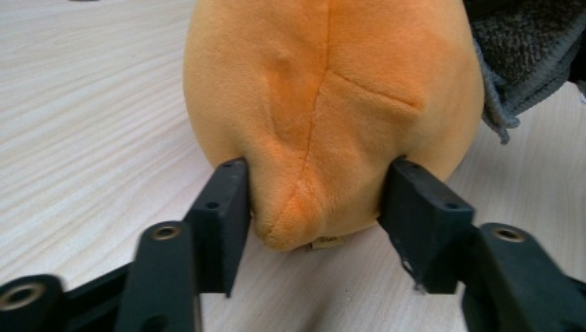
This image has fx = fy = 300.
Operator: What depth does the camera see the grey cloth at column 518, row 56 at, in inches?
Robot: 4.9 in
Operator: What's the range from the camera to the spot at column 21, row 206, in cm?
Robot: 13.1 cm
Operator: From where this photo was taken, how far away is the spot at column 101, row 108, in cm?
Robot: 18.3 cm
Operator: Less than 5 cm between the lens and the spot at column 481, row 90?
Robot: no
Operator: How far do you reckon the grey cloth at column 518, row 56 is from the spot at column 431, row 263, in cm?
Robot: 10.8 cm
